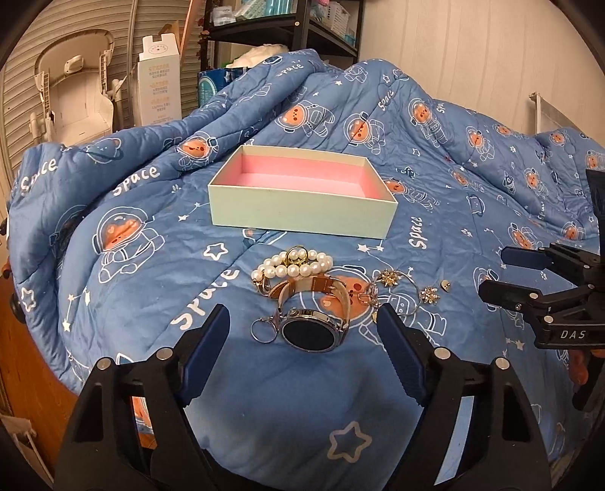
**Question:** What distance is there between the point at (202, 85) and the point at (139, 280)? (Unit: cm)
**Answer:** 63.5 cm

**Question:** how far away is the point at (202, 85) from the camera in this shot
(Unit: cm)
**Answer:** 52.3 cm

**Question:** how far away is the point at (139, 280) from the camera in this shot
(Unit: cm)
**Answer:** 16.0 cm

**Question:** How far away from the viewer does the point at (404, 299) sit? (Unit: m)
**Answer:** 0.189 m

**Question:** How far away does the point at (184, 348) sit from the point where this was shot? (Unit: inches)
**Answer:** 2.9 in

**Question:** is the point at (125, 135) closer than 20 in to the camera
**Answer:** yes

